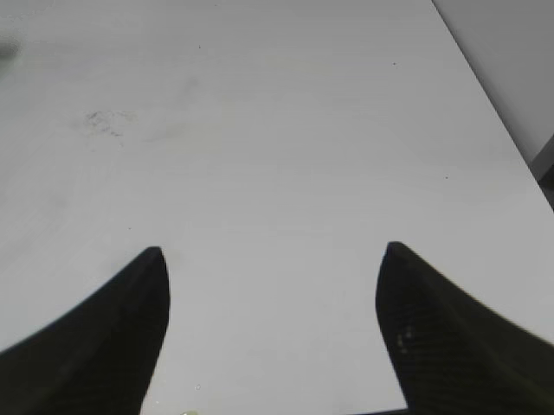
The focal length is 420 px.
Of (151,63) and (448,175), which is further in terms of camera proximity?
(151,63)

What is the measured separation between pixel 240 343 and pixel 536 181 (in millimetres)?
309

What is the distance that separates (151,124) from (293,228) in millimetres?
198

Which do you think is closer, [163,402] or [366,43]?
[163,402]

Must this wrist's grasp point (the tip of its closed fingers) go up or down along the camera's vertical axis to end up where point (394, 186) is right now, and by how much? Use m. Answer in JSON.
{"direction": "up", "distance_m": 0.031}

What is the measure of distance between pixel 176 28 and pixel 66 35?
141 millimetres

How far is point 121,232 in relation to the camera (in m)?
0.38

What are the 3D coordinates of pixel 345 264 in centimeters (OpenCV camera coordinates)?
(5.6, 6.2, 35.8)

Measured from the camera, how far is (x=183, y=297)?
343 millimetres

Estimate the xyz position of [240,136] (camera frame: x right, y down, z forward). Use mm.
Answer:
(-41, -58, 445)

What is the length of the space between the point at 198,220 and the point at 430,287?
1.018 ft

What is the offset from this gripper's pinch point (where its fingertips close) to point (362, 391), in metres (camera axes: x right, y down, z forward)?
(0.060, 0.115, 0.180)

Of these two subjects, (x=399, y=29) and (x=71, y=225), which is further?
(x=399, y=29)

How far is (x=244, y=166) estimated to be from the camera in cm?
42.1

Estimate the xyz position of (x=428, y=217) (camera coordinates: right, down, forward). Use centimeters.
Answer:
(13.5, 2.3, 38.4)

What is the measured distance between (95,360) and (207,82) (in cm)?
45.3

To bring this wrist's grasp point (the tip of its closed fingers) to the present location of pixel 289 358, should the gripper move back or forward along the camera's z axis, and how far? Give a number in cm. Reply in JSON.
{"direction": "forward", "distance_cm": 19.4}

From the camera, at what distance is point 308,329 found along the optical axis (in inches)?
12.86

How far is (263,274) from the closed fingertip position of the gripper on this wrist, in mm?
237

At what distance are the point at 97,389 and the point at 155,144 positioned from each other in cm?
38.8

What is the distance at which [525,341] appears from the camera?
0.07 m

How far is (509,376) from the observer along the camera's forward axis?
63 mm

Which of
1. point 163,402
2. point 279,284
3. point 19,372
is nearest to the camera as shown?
point 19,372

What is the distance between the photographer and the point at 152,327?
0.10 metres

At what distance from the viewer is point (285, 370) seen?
12.20 inches

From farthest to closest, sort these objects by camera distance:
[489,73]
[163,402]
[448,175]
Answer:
[489,73] > [448,175] > [163,402]

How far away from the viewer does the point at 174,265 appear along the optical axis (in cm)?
35.9
